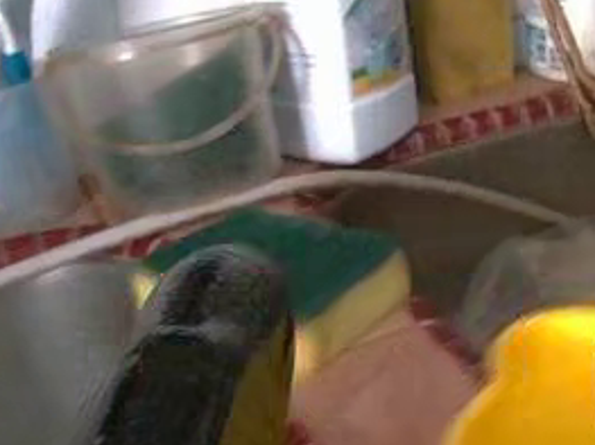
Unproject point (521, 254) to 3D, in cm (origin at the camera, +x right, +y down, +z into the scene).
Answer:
(13.0, 1.9, 52.2)

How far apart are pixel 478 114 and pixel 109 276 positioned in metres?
0.256

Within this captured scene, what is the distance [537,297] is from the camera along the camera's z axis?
520 mm

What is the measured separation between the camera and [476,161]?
0.572 metres

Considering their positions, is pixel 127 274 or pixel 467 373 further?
pixel 127 274

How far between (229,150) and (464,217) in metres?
0.161

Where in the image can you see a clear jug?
(161, 102)

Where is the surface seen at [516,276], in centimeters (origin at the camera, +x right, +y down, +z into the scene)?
(12.6, 3.2, 51.6)

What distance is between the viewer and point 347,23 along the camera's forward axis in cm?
50.2

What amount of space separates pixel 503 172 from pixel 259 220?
222mm

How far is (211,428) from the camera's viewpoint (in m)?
0.070

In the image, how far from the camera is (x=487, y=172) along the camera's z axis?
57.7 centimetres

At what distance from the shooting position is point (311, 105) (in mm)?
528

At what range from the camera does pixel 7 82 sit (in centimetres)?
48.8

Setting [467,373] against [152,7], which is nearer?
[467,373]

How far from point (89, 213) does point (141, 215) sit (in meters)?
0.045

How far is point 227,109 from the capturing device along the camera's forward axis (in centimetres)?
47.4

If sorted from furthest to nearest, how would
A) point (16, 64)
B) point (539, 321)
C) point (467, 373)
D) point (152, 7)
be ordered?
point (152, 7), point (16, 64), point (467, 373), point (539, 321)
